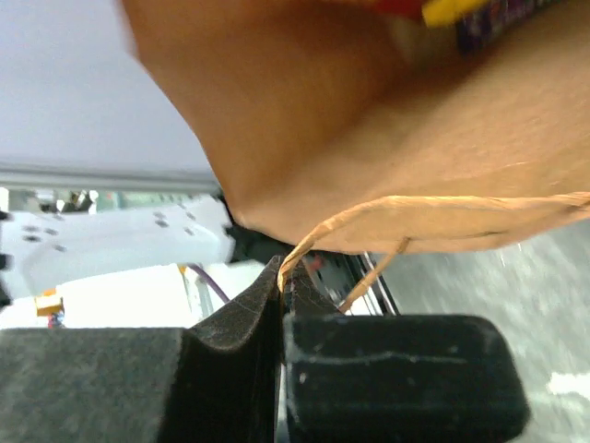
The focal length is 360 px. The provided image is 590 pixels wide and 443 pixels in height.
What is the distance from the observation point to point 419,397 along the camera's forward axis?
0.097ft

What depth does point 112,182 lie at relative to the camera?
1.991ft

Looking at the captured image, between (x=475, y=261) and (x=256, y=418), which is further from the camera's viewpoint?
(x=475, y=261)

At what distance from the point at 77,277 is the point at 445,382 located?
37.8 cm

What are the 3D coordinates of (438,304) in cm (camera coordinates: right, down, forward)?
(13.4, 8.4, 35.5)

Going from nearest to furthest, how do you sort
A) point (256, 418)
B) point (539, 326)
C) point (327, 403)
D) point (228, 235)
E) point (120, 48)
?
point (327, 403) < point (256, 418) < point (539, 326) < point (228, 235) < point (120, 48)

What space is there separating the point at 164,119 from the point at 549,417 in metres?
0.630

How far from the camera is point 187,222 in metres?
0.372

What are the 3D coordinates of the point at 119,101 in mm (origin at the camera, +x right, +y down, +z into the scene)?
(-280, -179, 551)

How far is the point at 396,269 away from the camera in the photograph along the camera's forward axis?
1.297 ft

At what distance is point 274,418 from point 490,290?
0.966ft

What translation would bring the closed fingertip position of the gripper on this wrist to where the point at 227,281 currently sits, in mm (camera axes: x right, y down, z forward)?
(-144, 107, 565)

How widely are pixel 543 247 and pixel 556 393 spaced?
0.365 ft

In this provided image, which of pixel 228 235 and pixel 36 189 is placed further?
pixel 36 189

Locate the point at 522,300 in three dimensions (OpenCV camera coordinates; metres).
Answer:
(0.180, 0.067, 0.294)

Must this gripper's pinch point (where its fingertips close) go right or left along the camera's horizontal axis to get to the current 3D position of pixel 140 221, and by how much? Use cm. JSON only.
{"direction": "left", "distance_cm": 15.5}

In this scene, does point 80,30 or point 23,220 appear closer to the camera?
point 23,220

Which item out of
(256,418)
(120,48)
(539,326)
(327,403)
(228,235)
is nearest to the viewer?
(327,403)

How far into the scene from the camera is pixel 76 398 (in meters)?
0.030

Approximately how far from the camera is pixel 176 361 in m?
0.032

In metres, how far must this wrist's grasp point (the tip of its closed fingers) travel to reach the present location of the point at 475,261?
0.239

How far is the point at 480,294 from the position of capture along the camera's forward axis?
32.1 cm

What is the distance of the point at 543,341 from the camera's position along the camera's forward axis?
28.1cm

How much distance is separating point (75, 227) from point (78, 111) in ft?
0.934

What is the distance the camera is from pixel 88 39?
460 millimetres

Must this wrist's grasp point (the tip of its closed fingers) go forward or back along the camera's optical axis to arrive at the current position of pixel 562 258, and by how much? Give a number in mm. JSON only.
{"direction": "forward", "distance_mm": 121}

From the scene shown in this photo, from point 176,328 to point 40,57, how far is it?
1.840 ft
